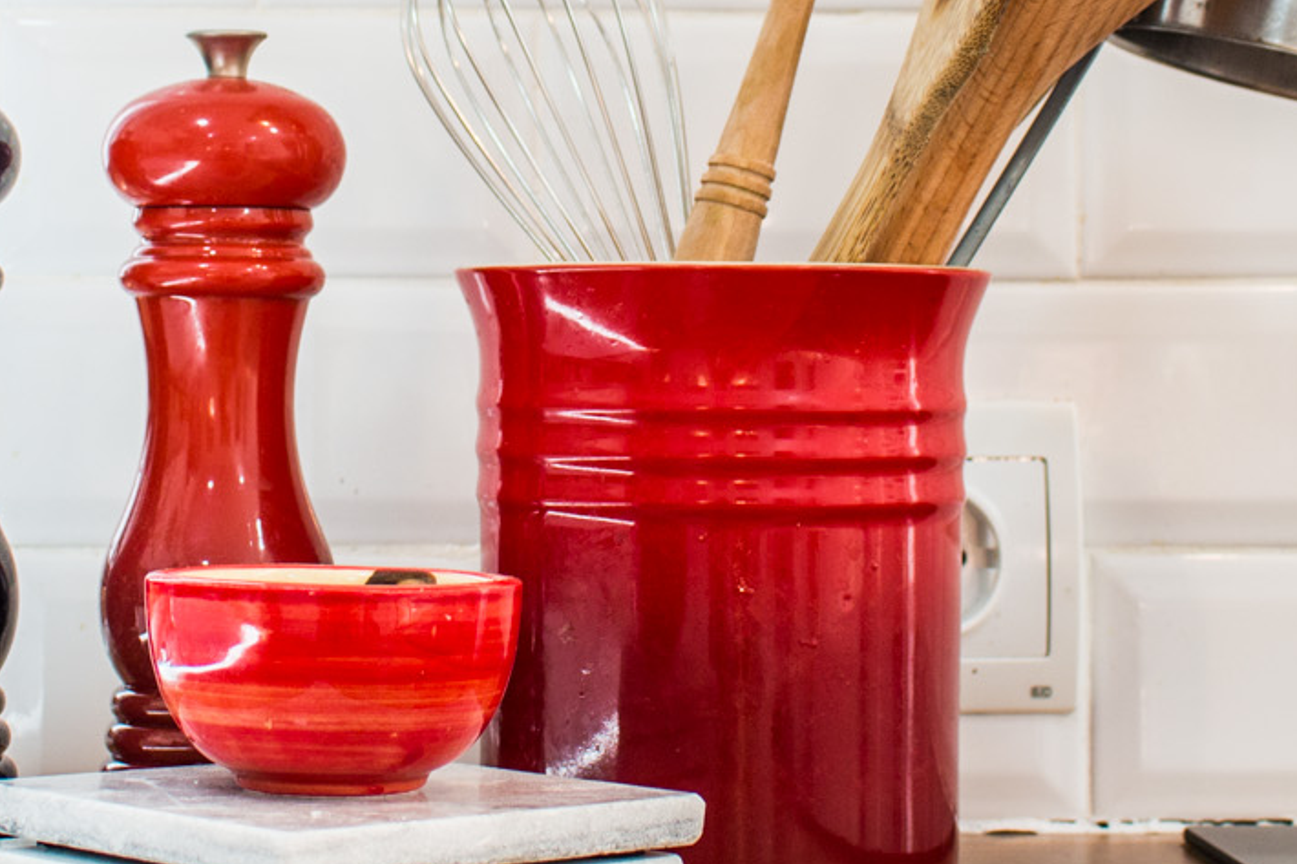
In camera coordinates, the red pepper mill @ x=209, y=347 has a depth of 82.4 cm.
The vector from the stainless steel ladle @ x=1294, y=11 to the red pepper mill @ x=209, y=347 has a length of 27.8 cm.
